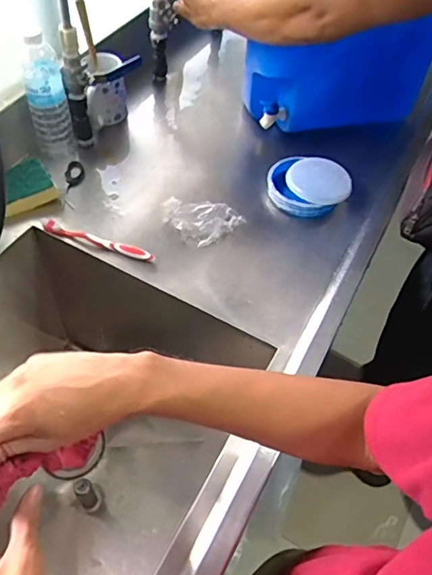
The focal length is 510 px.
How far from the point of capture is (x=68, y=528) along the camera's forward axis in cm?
85.3

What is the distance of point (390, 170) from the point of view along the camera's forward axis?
2.802 ft

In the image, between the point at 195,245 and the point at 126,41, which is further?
the point at 126,41

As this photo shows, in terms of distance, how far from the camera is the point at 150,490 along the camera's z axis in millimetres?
889

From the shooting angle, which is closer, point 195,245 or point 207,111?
point 195,245

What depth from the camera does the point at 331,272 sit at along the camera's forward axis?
30.05 inches

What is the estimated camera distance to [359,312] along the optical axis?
58.47 inches

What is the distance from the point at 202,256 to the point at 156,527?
46.5cm

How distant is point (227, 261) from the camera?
76.5cm

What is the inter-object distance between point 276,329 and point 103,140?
0.489m

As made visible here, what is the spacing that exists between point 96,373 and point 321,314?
402 mm

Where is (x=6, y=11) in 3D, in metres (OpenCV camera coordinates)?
(-0.375, -0.493, 0.910)

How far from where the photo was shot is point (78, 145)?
0.879 meters

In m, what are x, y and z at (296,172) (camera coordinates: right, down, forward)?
(0.130, -0.187, 0.828)

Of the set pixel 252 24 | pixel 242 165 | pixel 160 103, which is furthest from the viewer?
pixel 160 103

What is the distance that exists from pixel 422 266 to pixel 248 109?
43.3 cm

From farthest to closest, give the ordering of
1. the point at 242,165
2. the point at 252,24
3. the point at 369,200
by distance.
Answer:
the point at 242,165 > the point at 369,200 > the point at 252,24

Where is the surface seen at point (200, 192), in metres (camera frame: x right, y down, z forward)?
(-0.025, -0.153, 0.822)

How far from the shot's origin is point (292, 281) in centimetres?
75.5

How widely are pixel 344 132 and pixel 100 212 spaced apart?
473mm

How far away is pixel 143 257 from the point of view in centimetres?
74.3

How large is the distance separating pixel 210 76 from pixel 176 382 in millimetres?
1015

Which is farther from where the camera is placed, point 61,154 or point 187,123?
point 187,123
